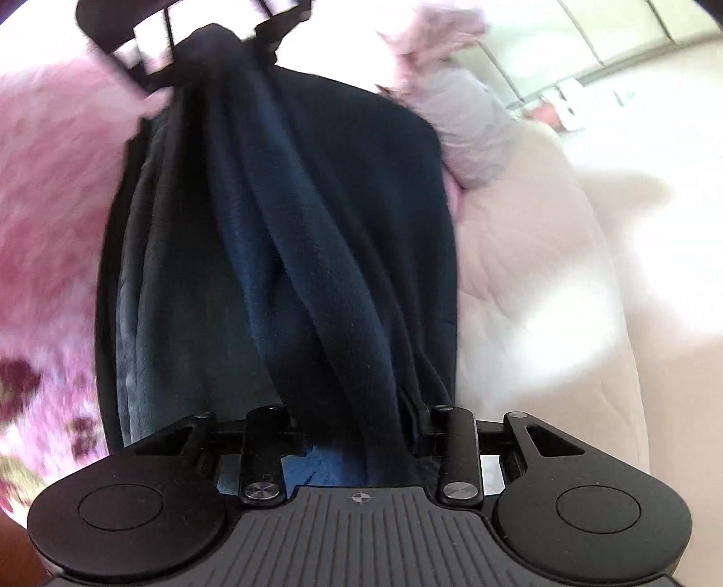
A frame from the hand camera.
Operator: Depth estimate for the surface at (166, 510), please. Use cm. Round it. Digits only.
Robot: 4
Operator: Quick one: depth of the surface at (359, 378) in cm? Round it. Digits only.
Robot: 10
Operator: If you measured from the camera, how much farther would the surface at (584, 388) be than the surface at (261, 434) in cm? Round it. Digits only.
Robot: 22
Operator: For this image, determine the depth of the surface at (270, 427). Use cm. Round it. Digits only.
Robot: 8
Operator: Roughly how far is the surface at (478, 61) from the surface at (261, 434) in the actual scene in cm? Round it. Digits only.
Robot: 202
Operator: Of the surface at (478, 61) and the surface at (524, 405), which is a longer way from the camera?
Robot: surface at (478, 61)
